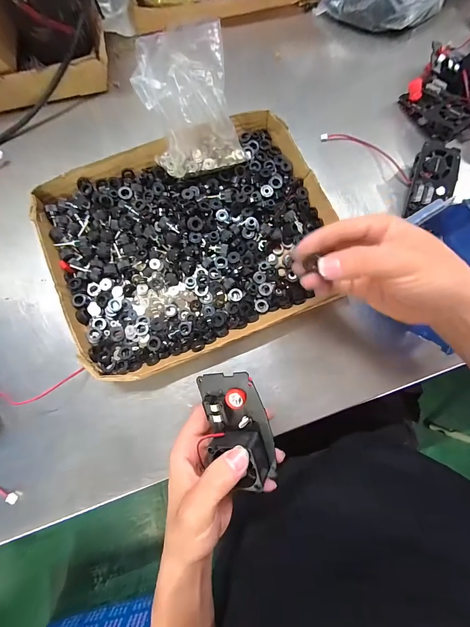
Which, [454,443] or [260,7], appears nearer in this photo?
[260,7]

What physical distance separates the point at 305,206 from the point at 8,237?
362 millimetres

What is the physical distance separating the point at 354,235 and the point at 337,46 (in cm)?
43.6

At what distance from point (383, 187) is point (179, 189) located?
0.879 ft

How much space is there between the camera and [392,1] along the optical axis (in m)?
0.40

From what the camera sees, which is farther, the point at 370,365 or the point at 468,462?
the point at 468,462

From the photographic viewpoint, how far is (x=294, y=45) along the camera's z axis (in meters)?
0.47

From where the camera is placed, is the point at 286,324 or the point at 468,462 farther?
the point at 468,462

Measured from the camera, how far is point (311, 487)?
16.03 inches

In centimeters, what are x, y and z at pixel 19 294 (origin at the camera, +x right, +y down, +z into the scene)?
(-25.0, -2.2, 33.7)

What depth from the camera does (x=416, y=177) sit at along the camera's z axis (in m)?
0.37

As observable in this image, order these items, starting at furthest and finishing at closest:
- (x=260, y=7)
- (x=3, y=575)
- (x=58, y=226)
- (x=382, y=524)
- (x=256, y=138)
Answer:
1. (x=3, y=575)
2. (x=260, y=7)
3. (x=256, y=138)
4. (x=58, y=226)
5. (x=382, y=524)

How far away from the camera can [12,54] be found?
348 mm

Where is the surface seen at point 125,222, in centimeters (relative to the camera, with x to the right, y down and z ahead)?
(-12.5, -10.3, 33.0)

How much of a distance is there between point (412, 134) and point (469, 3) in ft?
1.17

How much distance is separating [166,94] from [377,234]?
0.24 m

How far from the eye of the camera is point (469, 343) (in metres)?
0.24

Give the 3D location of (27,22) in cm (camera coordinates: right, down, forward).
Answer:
(-25.0, -35.1, 35.0)

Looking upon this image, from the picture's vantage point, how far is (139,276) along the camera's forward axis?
1.096 ft

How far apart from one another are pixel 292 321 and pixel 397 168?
0.25 m

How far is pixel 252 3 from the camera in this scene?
40.6cm

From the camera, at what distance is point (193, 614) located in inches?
9.66

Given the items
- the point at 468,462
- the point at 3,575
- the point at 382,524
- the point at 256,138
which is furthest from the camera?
the point at 468,462
